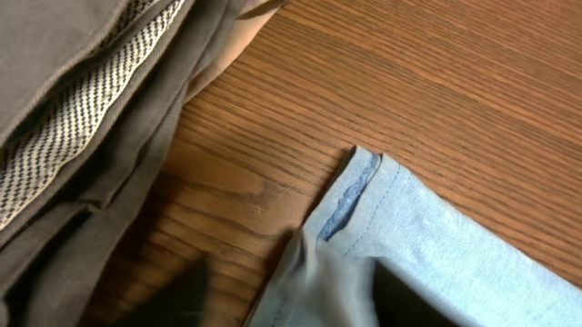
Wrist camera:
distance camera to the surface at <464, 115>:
16.4 cm
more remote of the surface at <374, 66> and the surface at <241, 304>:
the surface at <374, 66>
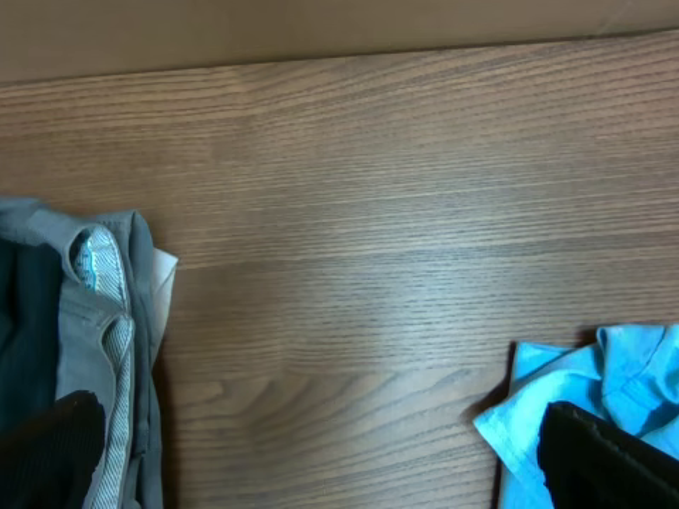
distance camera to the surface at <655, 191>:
36.5 cm
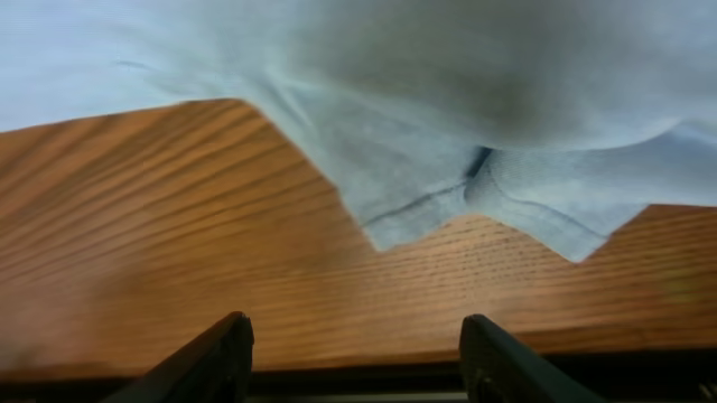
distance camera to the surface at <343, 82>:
13.5 cm
